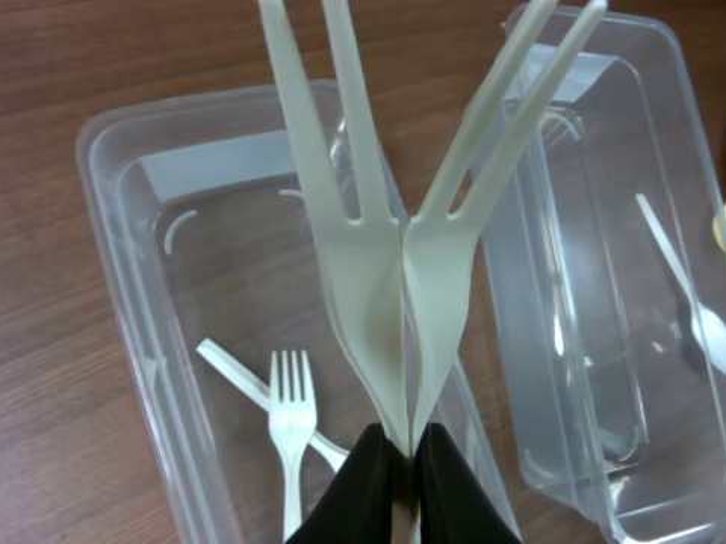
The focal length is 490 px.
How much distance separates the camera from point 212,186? Its depth is about 31.6 centimeters.
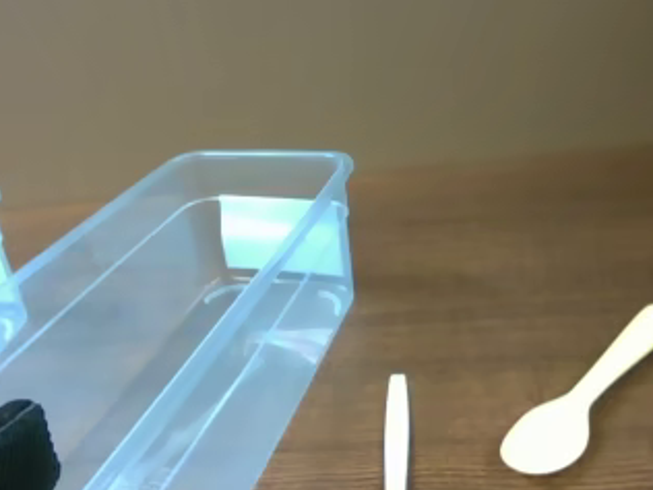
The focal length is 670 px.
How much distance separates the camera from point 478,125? Its depth is about 59.5 centimeters.
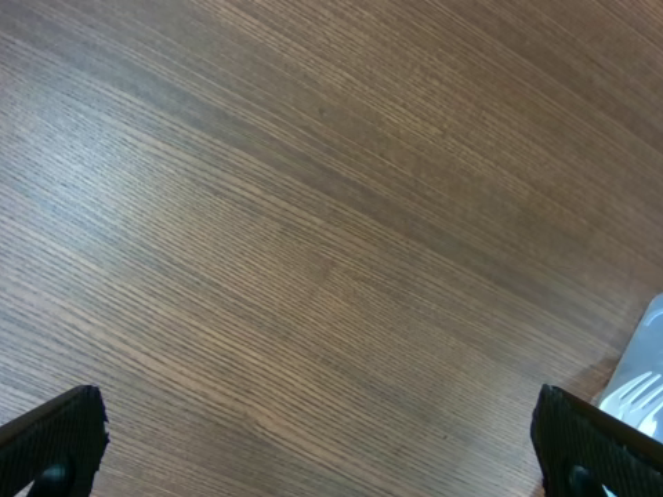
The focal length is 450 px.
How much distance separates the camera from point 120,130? Its depth is about 22.7 centimeters.
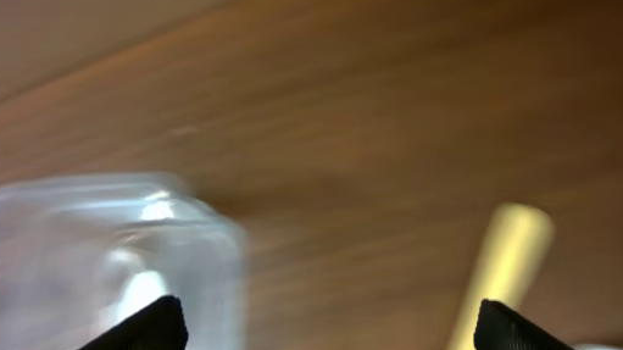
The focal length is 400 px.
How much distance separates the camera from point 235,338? Its depth is about 26.6 centimeters.
